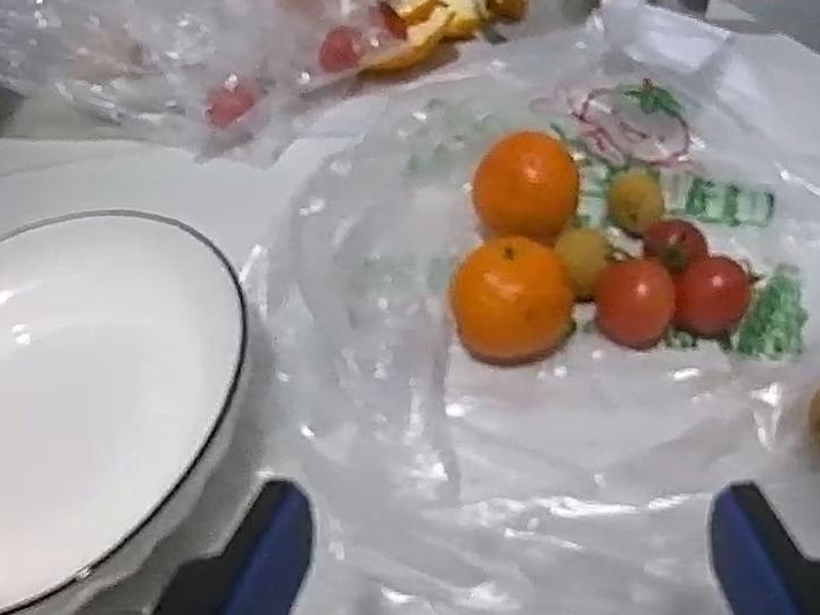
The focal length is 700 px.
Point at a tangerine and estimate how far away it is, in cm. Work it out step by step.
Pixel: (525, 183)
Opposite edges: (474, 177), (578, 192)
Size in pixels = sqrt((578 - 474)^2 + (192 - 177)^2) = 105 px
True size: about 4.0 cm
Depth = focal length * true size / size in pixels = 700 * 4.0 / 105 = 26.7 cm
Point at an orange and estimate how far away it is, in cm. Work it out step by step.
Pixel: (512, 297)
Opposite edges: (497, 238), (526, 360)
Size in pixels = sqrt((526 - 497)^2 + (360 - 238)^2) = 125 px
True size: about 4.0 cm
Depth = focal length * true size / size in pixels = 700 * 4.0 / 125 = 22.4 cm
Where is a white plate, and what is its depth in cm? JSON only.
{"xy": [92, 344], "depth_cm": 22.9}
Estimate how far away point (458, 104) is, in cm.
29.7
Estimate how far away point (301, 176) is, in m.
0.327
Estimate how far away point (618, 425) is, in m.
0.216
